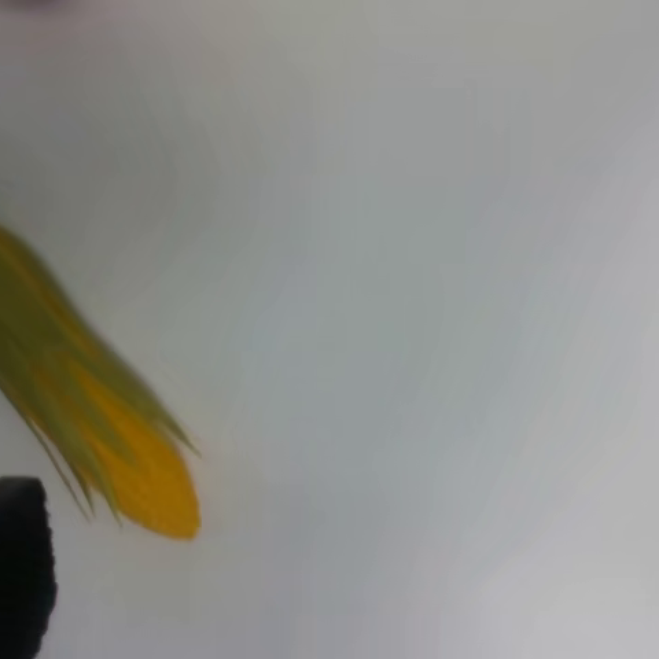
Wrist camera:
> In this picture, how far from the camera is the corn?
39.3 centimetres or so.
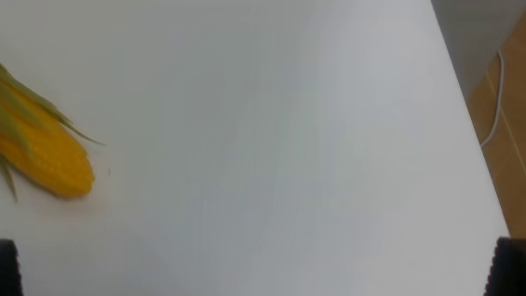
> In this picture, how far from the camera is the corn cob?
38.1 centimetres or so.
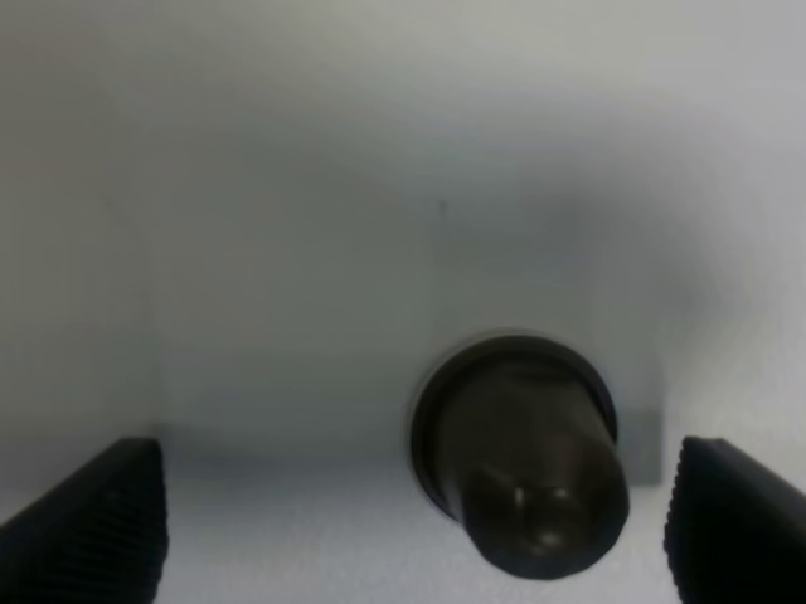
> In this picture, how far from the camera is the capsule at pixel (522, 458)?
9.9 centimetres or so.
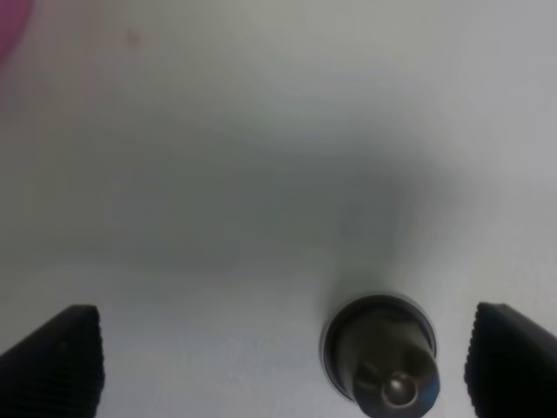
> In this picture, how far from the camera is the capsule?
13.5 centimetres or so.
